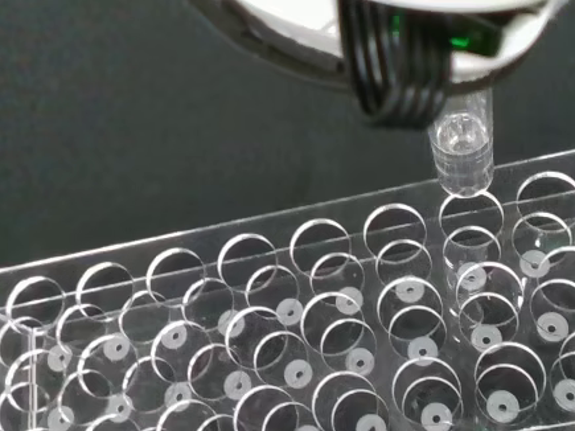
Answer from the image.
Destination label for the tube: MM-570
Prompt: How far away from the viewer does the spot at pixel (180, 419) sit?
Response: About 30.5 cm from the camera.

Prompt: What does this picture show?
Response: A gripper with a black ribbed part is above a clear tube at the edge of a transparent rack full of round holes, against a dark background.

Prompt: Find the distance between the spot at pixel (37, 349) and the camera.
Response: It's 32.0 cm away.

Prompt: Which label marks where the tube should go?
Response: MM-570

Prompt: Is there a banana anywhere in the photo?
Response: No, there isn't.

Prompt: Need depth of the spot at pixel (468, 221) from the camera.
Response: Depth: 30.3 cm.

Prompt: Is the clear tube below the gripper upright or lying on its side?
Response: The tube is upright.

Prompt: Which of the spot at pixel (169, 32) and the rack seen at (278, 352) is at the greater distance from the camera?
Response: The spot at pixel (169, 32) is farther.

